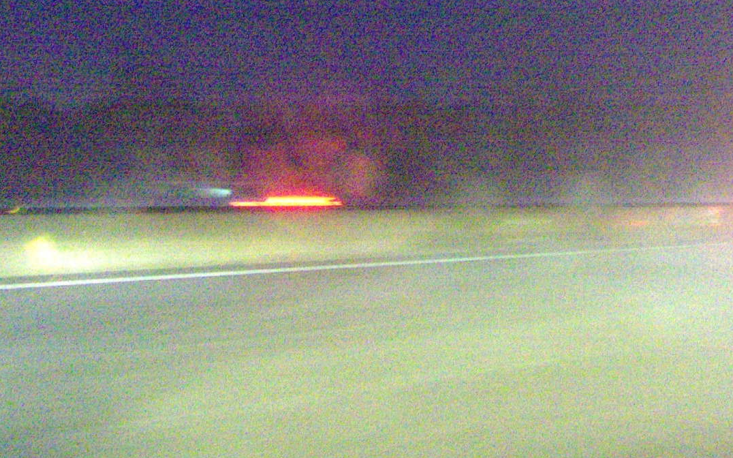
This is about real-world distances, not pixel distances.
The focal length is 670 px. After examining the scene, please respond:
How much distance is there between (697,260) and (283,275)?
7137 mm

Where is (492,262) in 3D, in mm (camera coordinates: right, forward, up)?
(2072, 10927, -529)

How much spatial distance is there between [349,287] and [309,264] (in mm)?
2146

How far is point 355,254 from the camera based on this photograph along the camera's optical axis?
1158 centimetres

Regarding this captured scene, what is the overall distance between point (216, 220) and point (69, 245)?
2.10 meters

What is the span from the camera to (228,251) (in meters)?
10.7

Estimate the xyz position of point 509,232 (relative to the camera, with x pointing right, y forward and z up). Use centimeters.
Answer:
(290, 1342, -6)

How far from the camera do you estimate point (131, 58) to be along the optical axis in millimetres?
36426

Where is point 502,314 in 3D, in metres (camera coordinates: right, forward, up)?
(1.46, 7.19, -0.88)

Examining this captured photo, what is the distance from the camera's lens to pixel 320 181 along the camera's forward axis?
17.6 meters

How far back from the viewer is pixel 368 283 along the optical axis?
889 centimetres

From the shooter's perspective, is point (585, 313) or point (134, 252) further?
point (134, 252)

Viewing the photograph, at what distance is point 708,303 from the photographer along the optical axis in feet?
25.4

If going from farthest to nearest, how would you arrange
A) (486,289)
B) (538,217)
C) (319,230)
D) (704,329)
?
(538,217) → (319,230) → (486,289) → (704,329)

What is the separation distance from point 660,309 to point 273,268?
5.57 metres

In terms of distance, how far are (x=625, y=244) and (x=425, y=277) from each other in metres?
6.42

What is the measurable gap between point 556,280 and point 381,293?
260 cm

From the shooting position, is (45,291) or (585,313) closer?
(585,313)

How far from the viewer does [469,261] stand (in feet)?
36.5

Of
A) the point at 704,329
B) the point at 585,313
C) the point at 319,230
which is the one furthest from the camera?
the point at 319,230

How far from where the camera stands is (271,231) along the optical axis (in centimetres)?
1117

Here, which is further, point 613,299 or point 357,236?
point 357,236

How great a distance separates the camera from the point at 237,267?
10.6m
